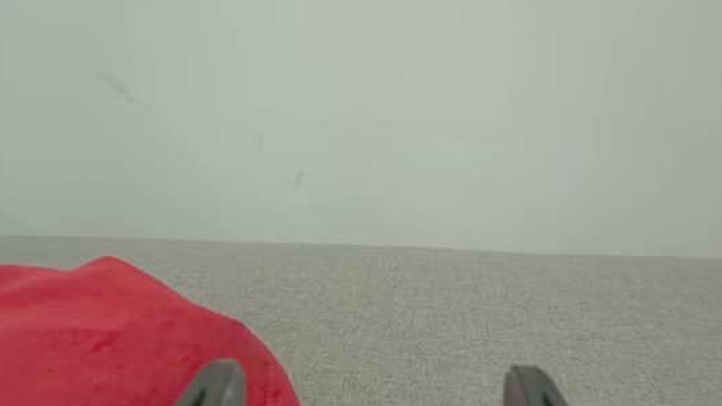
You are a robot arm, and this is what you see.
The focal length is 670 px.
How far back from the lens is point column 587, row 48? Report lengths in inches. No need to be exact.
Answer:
24
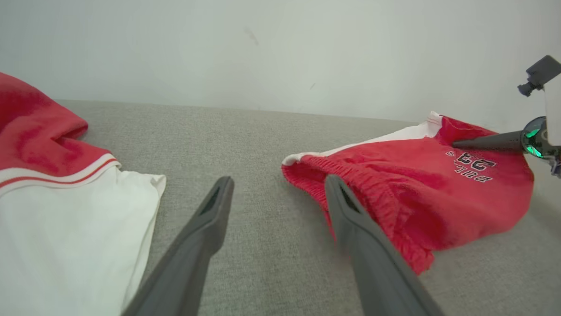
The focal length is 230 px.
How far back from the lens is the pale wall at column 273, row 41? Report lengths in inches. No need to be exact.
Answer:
19
